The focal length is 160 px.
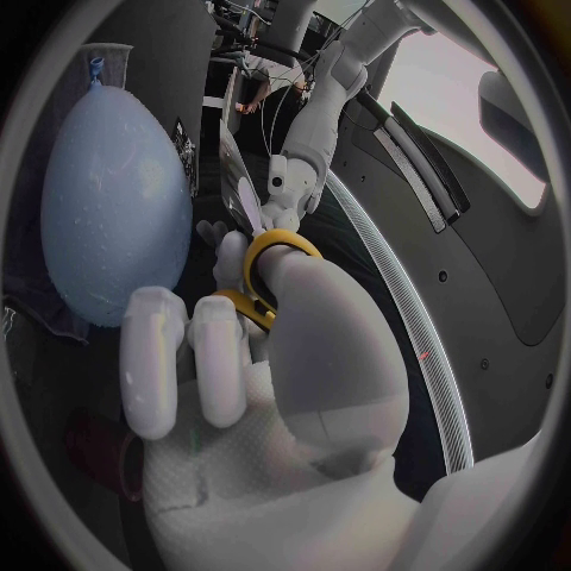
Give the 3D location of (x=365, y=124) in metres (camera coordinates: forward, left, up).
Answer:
(1.529, -1.111, 1.693)

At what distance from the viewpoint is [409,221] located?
117.4 centimetres

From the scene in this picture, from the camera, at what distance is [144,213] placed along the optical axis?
0.085 metres

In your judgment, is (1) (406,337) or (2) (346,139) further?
(2) (346,139)

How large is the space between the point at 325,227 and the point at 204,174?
1.353 m

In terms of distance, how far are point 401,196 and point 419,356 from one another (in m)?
1.208

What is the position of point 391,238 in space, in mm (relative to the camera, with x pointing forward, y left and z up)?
(1374, -1120, 377)

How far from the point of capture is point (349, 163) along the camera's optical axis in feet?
6.501

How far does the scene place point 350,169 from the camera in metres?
1.962

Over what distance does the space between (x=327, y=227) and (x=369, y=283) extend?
2.053ft

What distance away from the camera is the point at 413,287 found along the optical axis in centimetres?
113.9

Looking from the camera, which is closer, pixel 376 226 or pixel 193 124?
pixel 193 124

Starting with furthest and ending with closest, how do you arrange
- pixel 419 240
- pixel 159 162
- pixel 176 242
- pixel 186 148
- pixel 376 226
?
pixel 376 226
pixel 419 240
pixel 186 148
pixel 176 242
pixel 159 162

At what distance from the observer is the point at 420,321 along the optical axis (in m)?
1.041

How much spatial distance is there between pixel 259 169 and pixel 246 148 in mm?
735

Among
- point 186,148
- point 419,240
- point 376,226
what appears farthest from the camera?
point 376,226

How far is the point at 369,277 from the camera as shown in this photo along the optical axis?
1.385 metres

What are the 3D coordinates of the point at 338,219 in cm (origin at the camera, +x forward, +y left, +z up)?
(182.8, -69.8, 64.1)

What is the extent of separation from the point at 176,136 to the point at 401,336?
1.657 m

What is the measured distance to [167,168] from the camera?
0.097 m

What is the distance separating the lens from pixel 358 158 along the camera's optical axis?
1.796 metres

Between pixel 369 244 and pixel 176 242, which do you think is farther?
pixel 369 244

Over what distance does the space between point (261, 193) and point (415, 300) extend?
1.635 m
